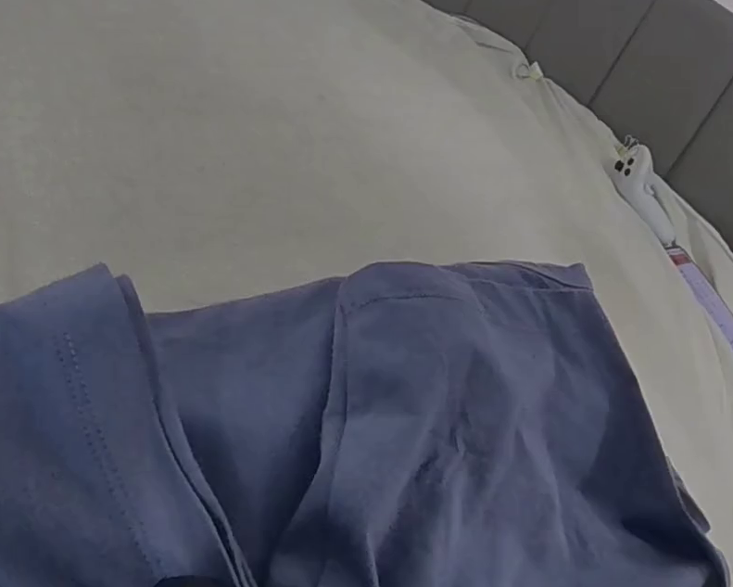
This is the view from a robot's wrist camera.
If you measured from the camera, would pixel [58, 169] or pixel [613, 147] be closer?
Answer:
Pixel [58, 169].
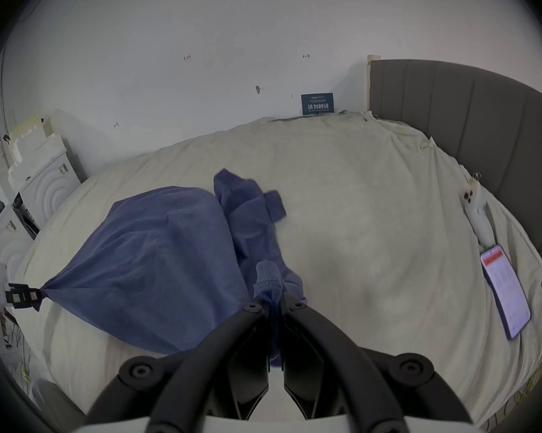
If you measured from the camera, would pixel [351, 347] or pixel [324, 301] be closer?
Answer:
Pixel [351, 347].
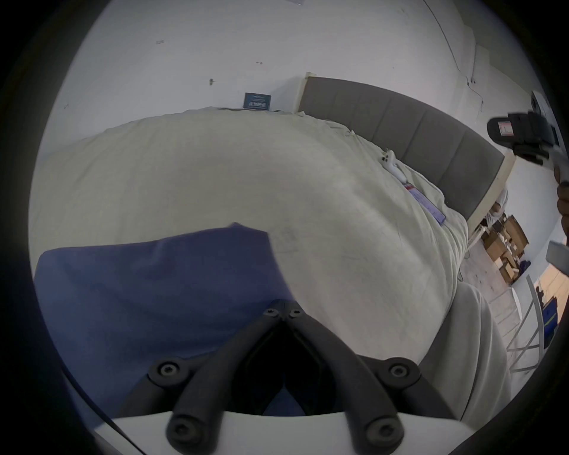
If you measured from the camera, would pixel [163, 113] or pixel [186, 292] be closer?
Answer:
Pixel [186, 292].
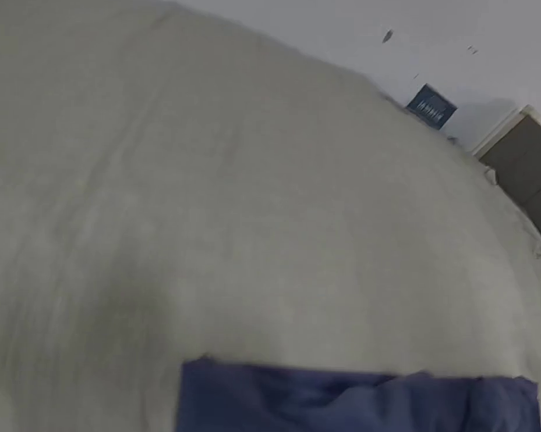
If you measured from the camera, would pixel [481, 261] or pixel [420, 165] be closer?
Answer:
Pixel [481, 261].
